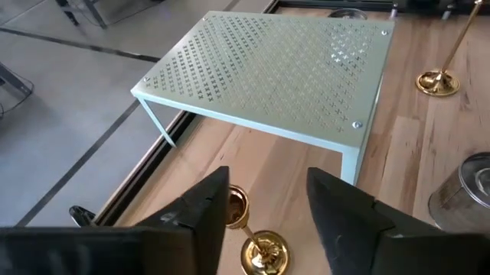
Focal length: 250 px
Are the gripper fingertips closer than 10cm to the gold holder @ (264, 254)? Yes or no? Answer: no
